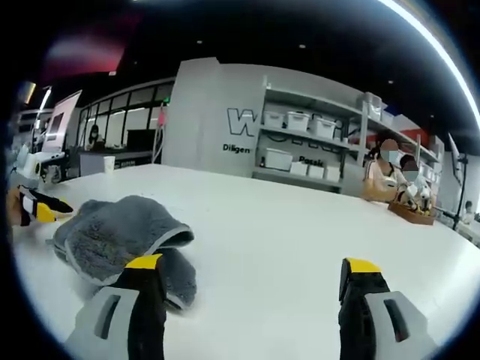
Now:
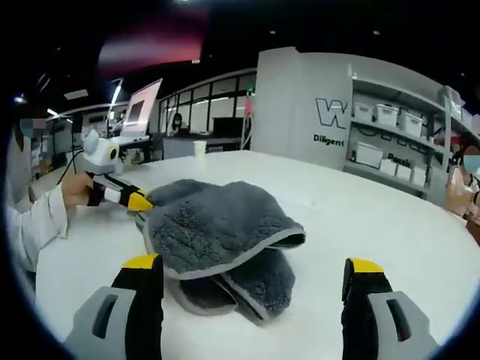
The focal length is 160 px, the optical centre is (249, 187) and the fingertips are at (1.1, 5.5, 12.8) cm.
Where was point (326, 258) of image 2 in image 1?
[221, 253]
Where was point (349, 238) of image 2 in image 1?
[244, 234]
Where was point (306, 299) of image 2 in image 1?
[213, 288]
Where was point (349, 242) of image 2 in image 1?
[245, 238]
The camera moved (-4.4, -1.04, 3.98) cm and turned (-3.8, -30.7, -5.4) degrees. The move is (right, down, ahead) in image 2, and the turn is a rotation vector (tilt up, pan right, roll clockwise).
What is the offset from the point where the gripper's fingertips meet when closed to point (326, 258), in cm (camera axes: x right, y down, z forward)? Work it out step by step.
In image 1: (221, 253)
Lens distortion: too large to triangulate
Depth by eye ≈ 20.4 cm
Right of the camera ≈ 11.8 cm
Down from the camera ≈ 10.8 cm
From the fingertips = (right, down, depth) - fingertips = (11.8, 10.8, 20.4) - (1.1, 5.5, 12.8) = (10.7, 5.3, 7.6) cm
Between the fingers? no
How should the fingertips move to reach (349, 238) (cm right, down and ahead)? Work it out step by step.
In image 1: (244, 234)
Lens distortion: too large to triangulate
Depth by eye ≈ 25.0 cm
Right of the camera ≈ 19.1 cm
Down from the camera ≈ 9.8 cm
From the fingertips = (right, down, depth) - fingertips = (19.1, 9.8, 25.0) - (1.1, 5.5, 12.8) = (18.0, 4.3, 12.2) cm
Between the fingers? no
